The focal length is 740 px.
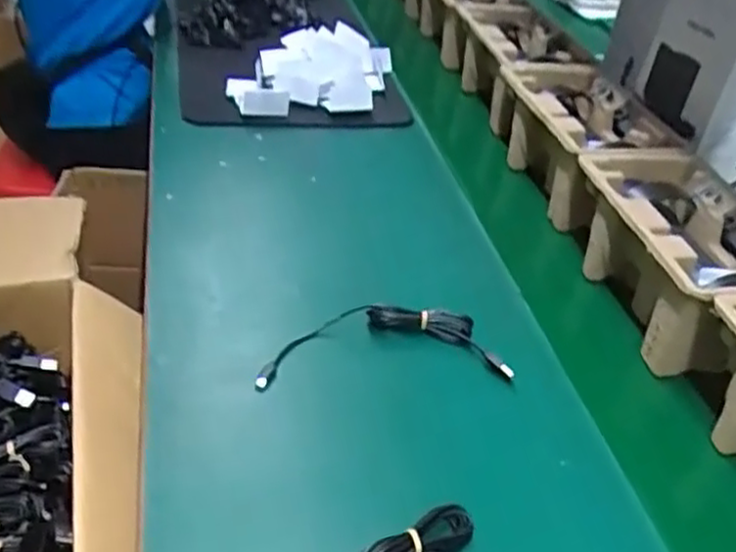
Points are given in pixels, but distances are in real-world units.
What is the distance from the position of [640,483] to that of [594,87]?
48.5 cm

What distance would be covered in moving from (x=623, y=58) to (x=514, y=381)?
56.9 centimetres

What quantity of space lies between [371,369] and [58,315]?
0.962 ft

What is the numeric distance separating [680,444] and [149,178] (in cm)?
77.7

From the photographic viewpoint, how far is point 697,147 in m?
0.811

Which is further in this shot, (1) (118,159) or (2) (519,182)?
(1) (118,159)

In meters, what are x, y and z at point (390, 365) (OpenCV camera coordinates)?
(0.019, 0.076, 0.625)

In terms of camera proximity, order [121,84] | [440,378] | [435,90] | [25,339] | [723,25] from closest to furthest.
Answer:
[440,378]
[25,339]
[723,25]
[435,90]
[121,84]

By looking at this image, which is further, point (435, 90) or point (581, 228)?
point (435, 90)

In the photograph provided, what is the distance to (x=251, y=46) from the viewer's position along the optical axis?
114.2 centimetres

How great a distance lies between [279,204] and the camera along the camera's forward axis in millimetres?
1103

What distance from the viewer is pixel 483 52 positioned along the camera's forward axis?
1013 mm

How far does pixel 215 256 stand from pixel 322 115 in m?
0.361

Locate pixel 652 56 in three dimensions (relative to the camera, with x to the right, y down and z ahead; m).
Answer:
(0.343, -0.265, 0.878)

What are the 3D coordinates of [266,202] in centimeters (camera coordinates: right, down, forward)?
(-15.0, -11.0, 109.8)

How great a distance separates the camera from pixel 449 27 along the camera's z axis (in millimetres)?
1028

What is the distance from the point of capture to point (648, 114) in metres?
0.876

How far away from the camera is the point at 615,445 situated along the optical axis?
685 mm

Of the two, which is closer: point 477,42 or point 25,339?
point 25,339

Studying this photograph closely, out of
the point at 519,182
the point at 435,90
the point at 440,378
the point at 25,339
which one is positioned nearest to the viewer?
the point at 440,378

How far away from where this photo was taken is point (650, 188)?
2.323 ft

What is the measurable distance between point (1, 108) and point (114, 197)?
37.1cm

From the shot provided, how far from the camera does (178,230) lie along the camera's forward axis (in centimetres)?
116.5
